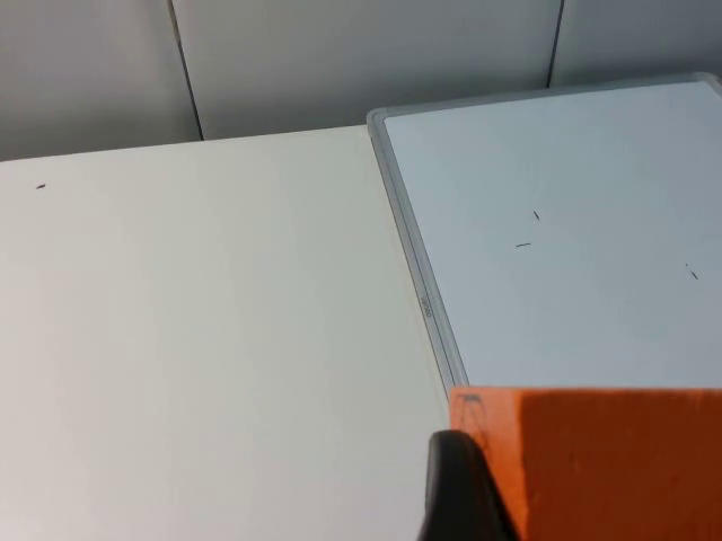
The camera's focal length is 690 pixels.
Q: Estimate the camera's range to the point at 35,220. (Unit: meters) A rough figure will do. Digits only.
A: 0.66
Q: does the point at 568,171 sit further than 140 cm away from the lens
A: No.
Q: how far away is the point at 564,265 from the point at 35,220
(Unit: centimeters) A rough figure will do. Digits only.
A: 49
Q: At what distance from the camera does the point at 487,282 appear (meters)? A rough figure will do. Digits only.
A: 0.57
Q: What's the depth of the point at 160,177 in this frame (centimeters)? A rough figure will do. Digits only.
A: 70
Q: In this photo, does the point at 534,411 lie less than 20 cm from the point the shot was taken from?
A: Yes.
